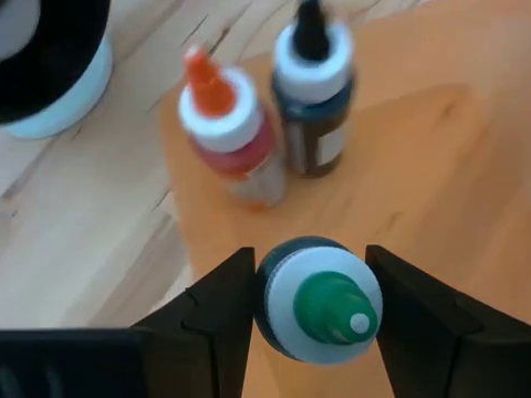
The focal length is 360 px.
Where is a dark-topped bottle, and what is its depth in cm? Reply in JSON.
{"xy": [311, 94], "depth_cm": 12.8}
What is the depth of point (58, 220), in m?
0.229
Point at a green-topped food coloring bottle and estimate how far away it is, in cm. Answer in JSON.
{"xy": [319, 307], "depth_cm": 7.7}
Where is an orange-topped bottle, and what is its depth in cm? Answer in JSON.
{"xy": [226, 126], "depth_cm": 12.1}
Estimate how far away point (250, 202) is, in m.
0.197
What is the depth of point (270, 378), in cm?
19.1
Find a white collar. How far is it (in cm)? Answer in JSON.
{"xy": [278, 321], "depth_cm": 8.4}
